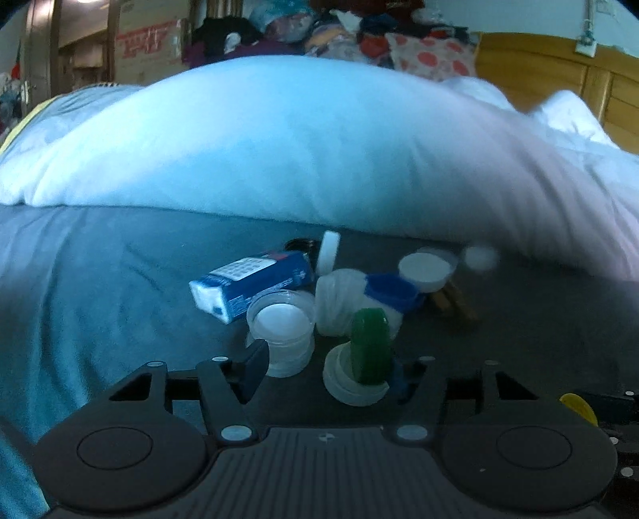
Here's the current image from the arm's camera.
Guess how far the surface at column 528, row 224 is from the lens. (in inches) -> 11 inches, roughly.
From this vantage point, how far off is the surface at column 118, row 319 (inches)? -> Looks like 7 inches.
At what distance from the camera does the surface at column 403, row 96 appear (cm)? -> About 29 centimeters.
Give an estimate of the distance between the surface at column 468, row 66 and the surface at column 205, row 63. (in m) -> The distance is about 1.22 meters.
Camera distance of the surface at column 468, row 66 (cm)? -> Its depth is about 96 centimeters.
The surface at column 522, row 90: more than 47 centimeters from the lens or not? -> Yes
